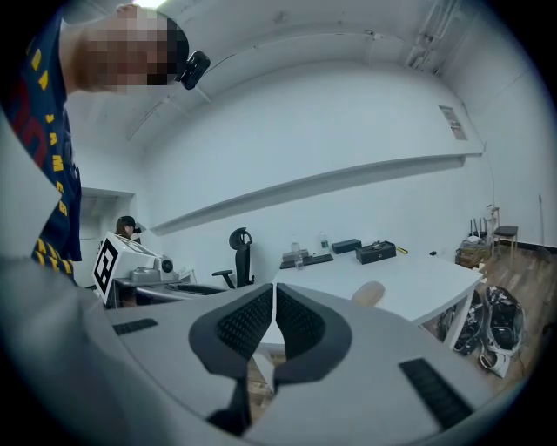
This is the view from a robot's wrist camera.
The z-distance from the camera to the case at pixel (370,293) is 38.3 cm.
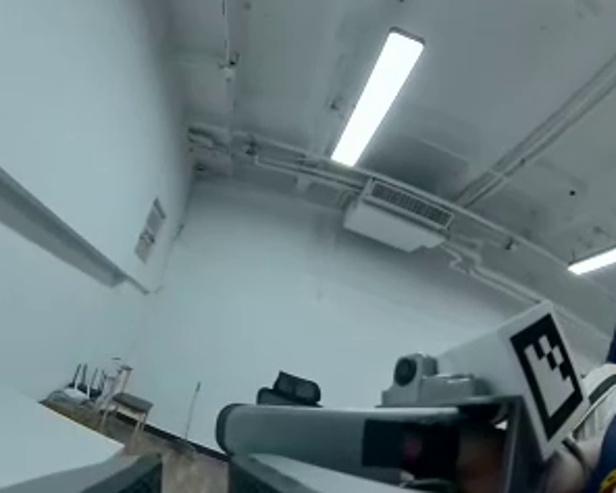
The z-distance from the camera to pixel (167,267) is 317.9 cm.
